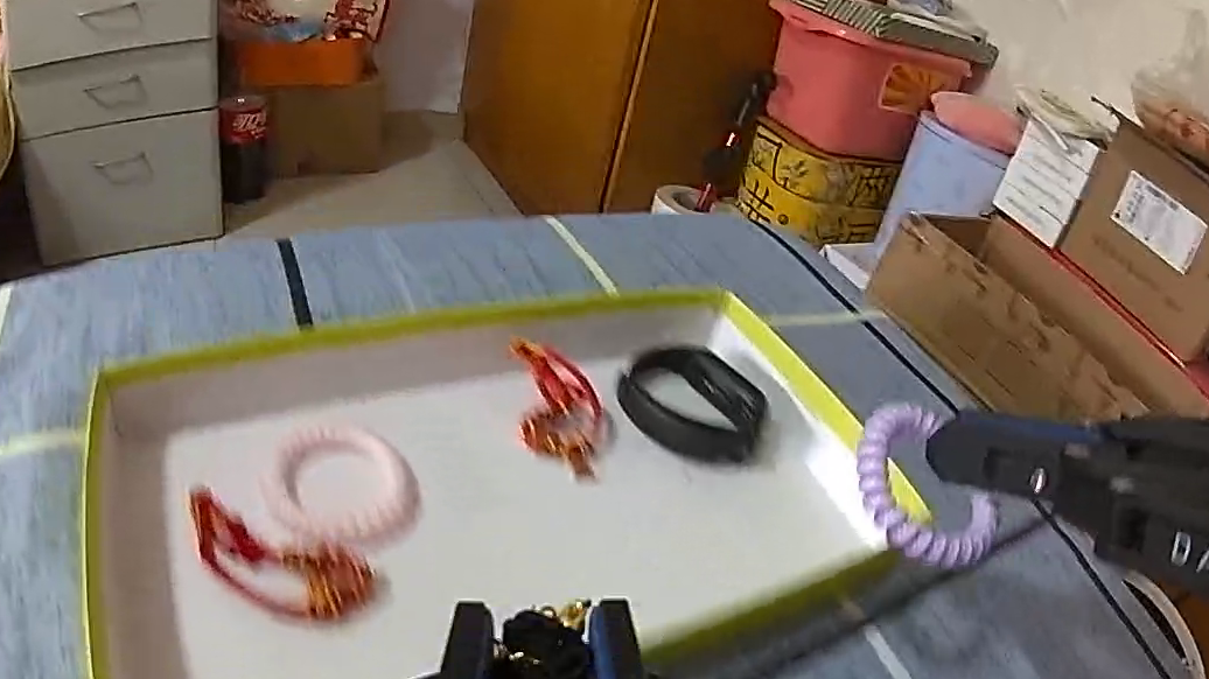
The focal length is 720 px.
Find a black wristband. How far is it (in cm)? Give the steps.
Pixel: (732, 397)
Edges: (627, 369), (760, 436)
Size in the image = √((760 - 627)² + (436 - 369)²) = 149 px
Real size ≈ 6.5 cm
Distance = focal length · real size / size in the image = 720 · 6.5 / 149 = 31.4 cm
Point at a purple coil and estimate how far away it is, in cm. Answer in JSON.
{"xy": [945, 550], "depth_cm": 17.3}
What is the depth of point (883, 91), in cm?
90.4
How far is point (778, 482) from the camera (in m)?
0.287
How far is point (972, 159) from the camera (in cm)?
82.9
